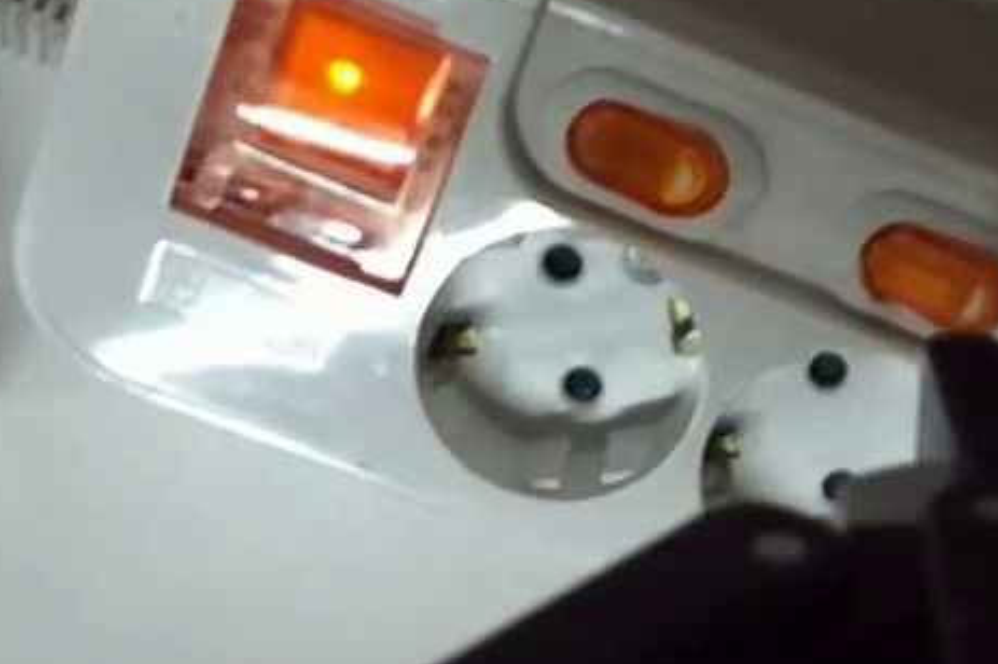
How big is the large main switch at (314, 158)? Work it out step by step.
Physical span ≈ 3.6 cm
Opposite edges: (280, 251), (374, 1)
Span in pixels = √((374 − 280)² + (251 − 1)²) = 267 px
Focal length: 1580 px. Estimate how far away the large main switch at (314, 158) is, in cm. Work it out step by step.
Distance from the camera = focal length × physical span ÷ span in pixels = 1580 × 3.6 ÷ 267 = 21.3 cm
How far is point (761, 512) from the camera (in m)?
0.122
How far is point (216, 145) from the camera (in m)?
0.205
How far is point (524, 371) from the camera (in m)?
0.232
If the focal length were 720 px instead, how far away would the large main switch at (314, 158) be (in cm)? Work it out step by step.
Distance from the camera = focal length × physical span ÷ span in pixels = 720 × 3.6 ÷ 267 = 9.7 cm
